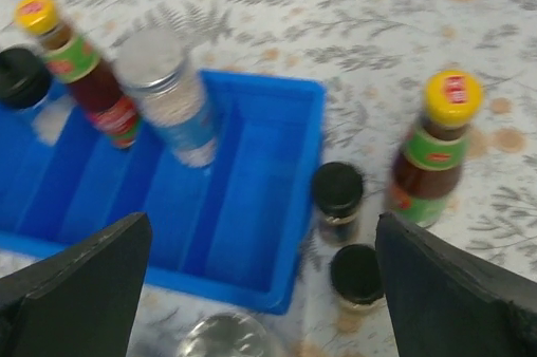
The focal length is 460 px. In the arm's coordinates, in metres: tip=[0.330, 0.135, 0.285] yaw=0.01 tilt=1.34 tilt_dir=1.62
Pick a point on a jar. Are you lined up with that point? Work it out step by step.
Jar: pixel (158, 75)
Going straight down, the gripper lands at: (319, 326)
Error right in the picture ≈ -0.101 m
Error up in the picture ≈ 0.164 m
Picture right, in the arm's axes = (cos(yaw), sin(yaw)) = (cos(0.01), sin(0.01)) = (1.000, 0.010)
Picture up, in the arm's axes = (-sin(yaw), cos(yaw)) = (-0.010, 1.000)
Move = error right × picture right + error up × picture up = -0.101 × (1.000, 0.010) + 0.164 × (-0.010, 1.000) = (-0.103, 0.163) m
New position = tip + move = (0.330, 0.135) + (-0.103, 0.163) = (0.227, 0.298) m
Length of the move = √((-0.103)² + 0.163²) = 0.193 m
Lined up (within 0.02 m)? 0.193 ≥ 0.02, so no
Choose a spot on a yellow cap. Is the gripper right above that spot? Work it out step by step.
Yellow cap: pixel (454, 93)
Going straight down, the gripper lands at: (319, 326)
Error right in the picture ≈ 0.096 m
Error up in the picture ≈ 0.102 m
Picture right, in the arm's axes = (cos(yaw), sin(yaw)) = (cos(0.01), sin(0.01)) = (1.000, 0.010)
Picture up, in the arm's axes = (-sin(yaw), cos(yaw)) = (-0.010, 1.000)
Move = error right × picture right + error up × picture up = 0.096 × (1.000, 0.010) + 0.102 × (-0.010, 1.000) = (0.095, 0.103) m
New position = tip + move = (0.330, 0.135) + (0.095, 0.103) = (0.425, 0.238) m
Length of the move = √(0.095² + 0.103²) = 0.140 m
Lined up (within 0.02 m)? 0.140 ≥ 0.02, so no
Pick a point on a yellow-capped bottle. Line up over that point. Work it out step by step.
Yellow-capped bottle: pixel (428, 163)
Going straight down, the gripper lands at: (319, 326)
Error right in the picture ≈ 0.087 m
Error up in the picture ≈ 0.086 m
Picture right, in the arm's axes = (cos(yaw), sin(yaw)) = (cos(0.01), sin(0.01)) = (1.000, 0.010)
Picture up, in the arm's axes = (-sin(yaw), cos(yaw)) = (-0.010, 1.000)
Move = error right × picture right + error up × picture up = 0.087 × (1.000, 0.010) + 0.086 × (-0.010, 1.000) = (0.086, 0.087) m
New position = tip + move = (0.330, 0.135) + (0.086, 0.087) = (0.416, 0.222) m
Length of the move = √(0.086² + 0.087²) = 0.122 m
Lined up before moving (within 0.02 m)? 0.122 ≥ 0.02, so no
